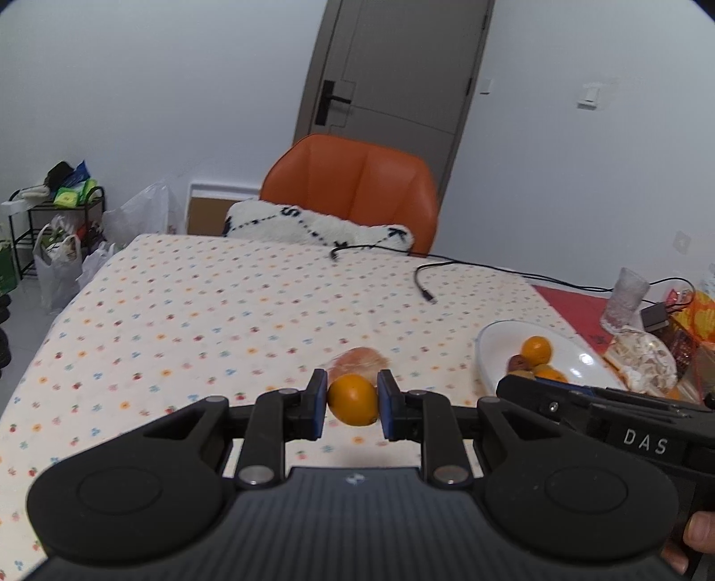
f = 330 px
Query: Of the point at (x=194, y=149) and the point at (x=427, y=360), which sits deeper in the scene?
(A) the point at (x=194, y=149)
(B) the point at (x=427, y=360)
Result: (A)
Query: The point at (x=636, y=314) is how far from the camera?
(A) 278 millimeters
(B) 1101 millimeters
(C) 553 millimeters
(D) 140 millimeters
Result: (C)
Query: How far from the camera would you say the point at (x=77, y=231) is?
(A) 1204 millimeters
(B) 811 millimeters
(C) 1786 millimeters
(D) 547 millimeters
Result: (A)
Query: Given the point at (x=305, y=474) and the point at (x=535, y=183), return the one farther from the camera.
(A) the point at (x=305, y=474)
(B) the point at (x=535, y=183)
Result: (B)
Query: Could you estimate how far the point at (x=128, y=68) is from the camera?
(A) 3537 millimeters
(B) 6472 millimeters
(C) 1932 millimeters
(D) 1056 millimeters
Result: (D)
